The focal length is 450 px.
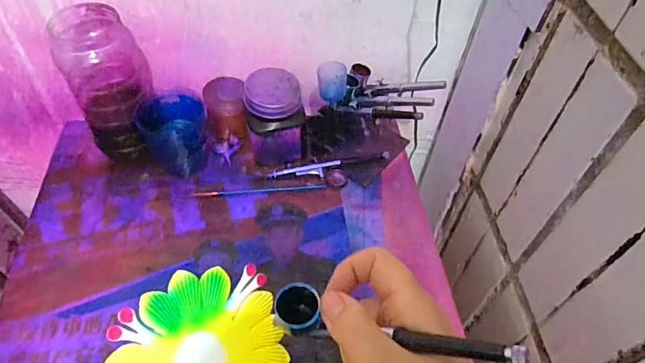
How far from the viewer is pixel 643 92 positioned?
31.7cm

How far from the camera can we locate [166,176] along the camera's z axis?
20.86 inches

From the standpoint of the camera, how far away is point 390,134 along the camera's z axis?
23.18 inches

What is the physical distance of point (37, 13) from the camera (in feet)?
1.531

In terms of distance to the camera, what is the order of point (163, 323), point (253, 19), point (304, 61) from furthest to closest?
point (304, 61), point (253, 19), point (163, 323)

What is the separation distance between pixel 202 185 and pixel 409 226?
0.243 m

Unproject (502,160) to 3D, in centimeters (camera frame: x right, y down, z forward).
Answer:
(20.3, -2.4, 51.5)

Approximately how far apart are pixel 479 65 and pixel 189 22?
0.336 m

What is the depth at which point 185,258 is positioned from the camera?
1.521 ft

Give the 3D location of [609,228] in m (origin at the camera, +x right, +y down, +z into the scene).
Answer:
(0.222, 0.037, 0.353)

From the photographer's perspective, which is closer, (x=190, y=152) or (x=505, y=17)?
(x=505, y=17)

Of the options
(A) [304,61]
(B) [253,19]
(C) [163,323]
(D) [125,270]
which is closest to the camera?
(C) [163,323]

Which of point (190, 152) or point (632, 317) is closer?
point (632, 317)

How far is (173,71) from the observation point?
54.3 centimetres

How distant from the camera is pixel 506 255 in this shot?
519 millimetres

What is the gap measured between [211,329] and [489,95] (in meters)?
0.391

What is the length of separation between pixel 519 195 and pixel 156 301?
0.376 meters

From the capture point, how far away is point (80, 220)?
491mm

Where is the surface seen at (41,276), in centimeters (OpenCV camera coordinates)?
(-28.7, 9.7, 45.2)

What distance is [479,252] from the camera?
0.579m

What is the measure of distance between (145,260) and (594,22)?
1.510 feet

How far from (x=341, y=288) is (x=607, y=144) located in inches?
9.78

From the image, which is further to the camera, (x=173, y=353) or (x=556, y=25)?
(x=556, y=25)
